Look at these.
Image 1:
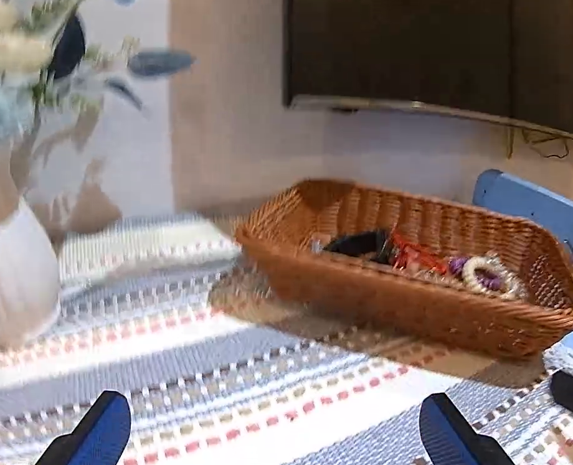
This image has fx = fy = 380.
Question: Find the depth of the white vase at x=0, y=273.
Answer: 22.8 centimeters

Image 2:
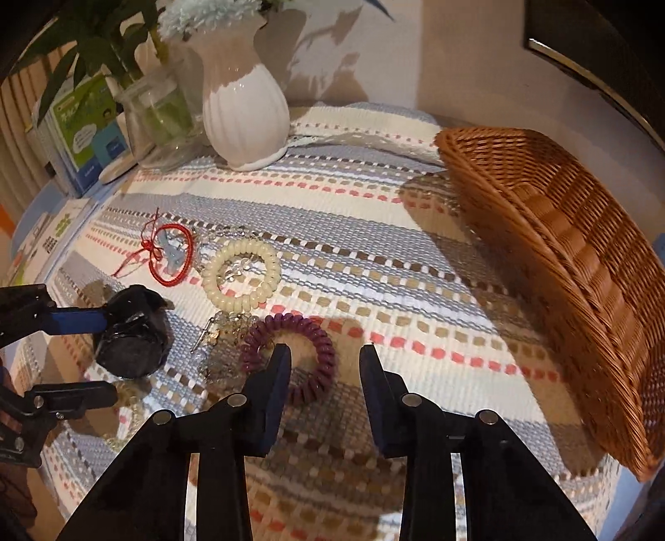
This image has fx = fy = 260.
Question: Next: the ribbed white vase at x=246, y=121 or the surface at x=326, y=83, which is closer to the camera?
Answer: the ribbed white vase at x=246, y=121

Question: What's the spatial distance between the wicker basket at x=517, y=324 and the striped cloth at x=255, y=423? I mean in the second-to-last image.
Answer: 18.8 centimeters

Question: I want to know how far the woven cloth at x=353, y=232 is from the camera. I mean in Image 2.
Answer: 19.3 centimeters

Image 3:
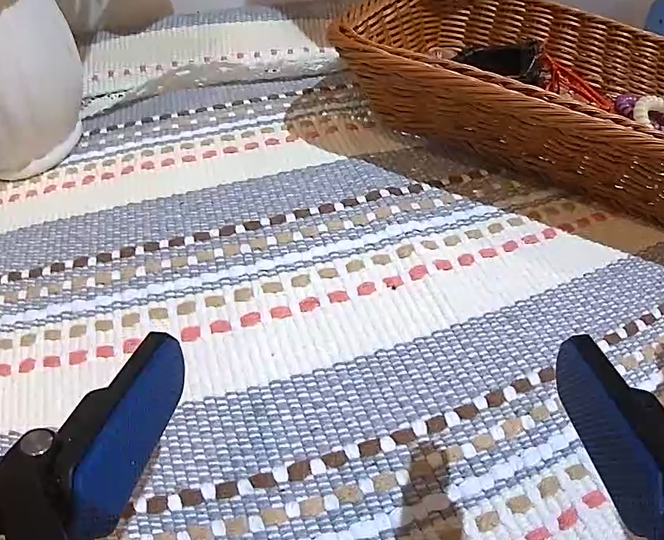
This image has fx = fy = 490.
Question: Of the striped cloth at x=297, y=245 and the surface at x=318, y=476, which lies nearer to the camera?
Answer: the surface at x=318, y=476

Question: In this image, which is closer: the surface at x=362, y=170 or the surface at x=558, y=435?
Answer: the surface at x=558, y=435

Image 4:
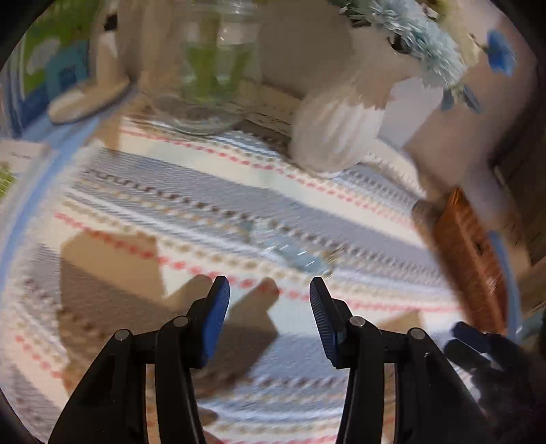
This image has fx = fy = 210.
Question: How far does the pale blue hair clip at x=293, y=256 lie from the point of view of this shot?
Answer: 17.4 centimeters

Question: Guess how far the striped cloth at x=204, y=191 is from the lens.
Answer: 17.8 centimeters

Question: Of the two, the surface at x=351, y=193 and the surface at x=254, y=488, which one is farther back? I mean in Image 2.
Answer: the surface at x=351, y=193

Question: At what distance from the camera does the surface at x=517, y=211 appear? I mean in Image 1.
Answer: 49.7 centimeters

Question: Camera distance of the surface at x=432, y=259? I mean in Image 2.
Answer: 17.3 centimeters

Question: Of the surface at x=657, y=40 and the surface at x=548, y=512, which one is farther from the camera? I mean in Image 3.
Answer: the surface at x=657, y=40

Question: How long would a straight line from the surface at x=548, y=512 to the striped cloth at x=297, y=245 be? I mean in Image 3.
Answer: 15.9 centimeters

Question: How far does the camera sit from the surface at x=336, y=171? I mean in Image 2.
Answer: 24.1 centimeters

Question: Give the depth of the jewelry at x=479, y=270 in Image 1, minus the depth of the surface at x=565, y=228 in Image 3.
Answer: 8.3 centimeters

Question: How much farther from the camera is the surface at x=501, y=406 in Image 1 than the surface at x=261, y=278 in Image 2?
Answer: 3.7 centimeters

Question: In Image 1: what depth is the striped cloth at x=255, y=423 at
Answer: 21.2 centimeters

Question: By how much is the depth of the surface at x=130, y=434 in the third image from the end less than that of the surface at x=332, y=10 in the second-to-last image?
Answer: 25.4 centimeters

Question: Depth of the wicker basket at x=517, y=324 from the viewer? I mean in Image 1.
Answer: 22.2 centimeters

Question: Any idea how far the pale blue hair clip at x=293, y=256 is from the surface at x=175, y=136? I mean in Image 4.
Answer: 18.1 centimeters

